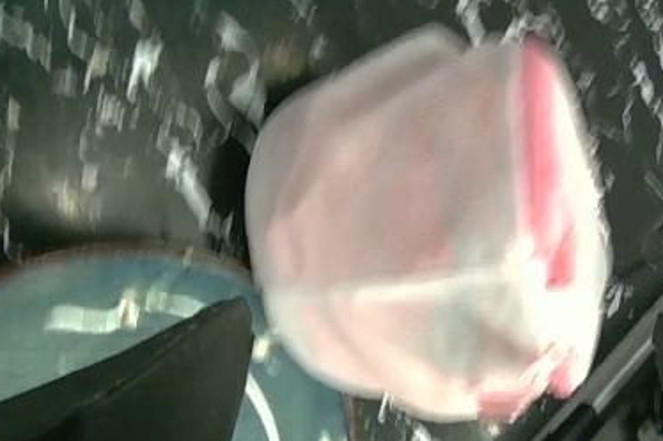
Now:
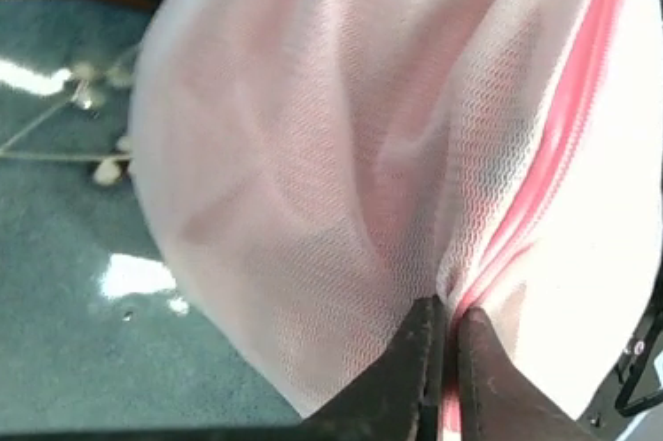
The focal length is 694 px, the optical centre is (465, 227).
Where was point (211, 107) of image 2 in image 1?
hidden
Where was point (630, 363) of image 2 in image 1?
out of view
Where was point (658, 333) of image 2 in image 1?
out of view
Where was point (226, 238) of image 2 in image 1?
hidden
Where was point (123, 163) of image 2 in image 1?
hidden
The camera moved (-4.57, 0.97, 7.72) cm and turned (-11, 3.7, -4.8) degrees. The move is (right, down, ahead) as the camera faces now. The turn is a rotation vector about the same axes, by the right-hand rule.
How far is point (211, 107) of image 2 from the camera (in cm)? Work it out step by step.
Same point in image 1: hidden, so can't triangulate
Depth ≈ 15.7 cm
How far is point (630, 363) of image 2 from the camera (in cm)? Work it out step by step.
Same point in image 1: out of view, so can't triangulate
Depth ≈ 45.5 cm
